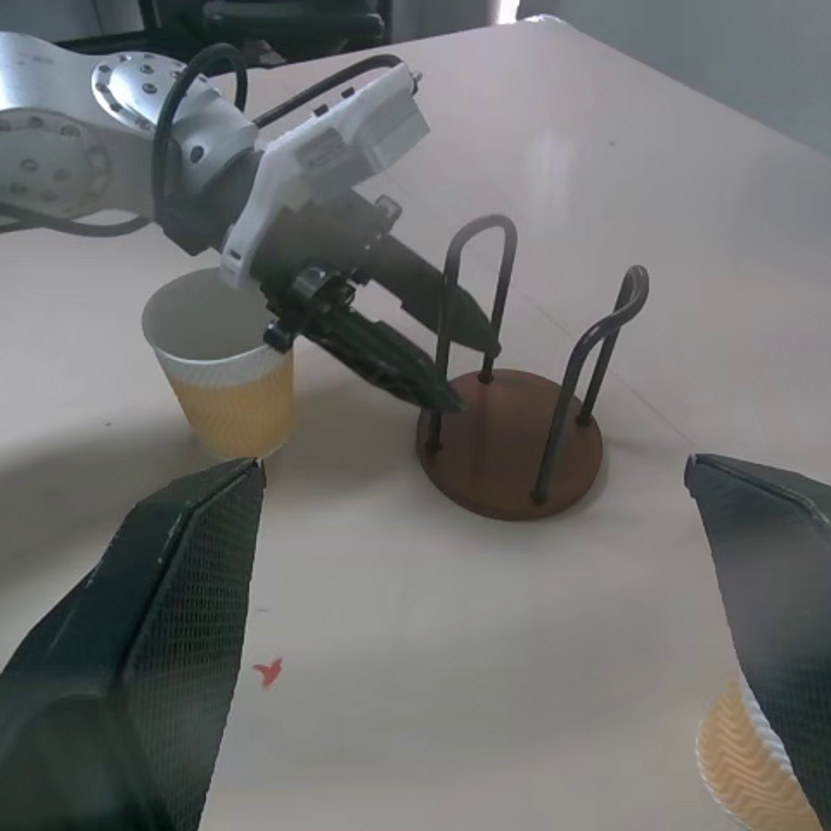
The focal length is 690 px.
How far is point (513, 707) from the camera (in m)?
0.296
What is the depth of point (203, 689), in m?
0.075
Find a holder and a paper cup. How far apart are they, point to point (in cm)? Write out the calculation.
Holder: at (487, 457), depth ≈ 38.0 cm
Paper cup: at (231, 371), depth ≈ 31.6 cm
Offset in the image plane ≈ 13.2 cm
Depth offset = 38.0 − 31.6 = 6.4 cm
Distance = √(offset in the image plane² + depth offset²) = √(13.2² + 6.4²) = 14.7 cm
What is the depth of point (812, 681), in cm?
7.3
